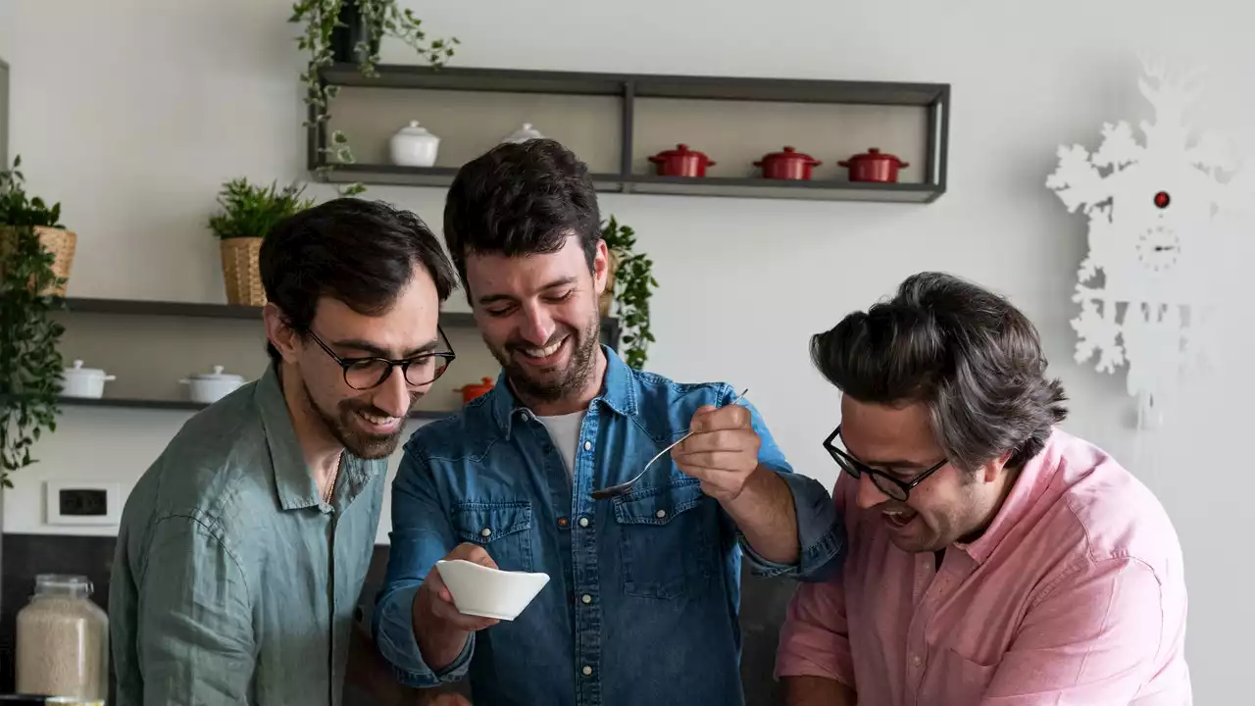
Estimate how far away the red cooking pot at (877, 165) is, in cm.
336.3
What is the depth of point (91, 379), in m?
3.357
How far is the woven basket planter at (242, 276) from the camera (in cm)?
333.8
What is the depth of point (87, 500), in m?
3.541
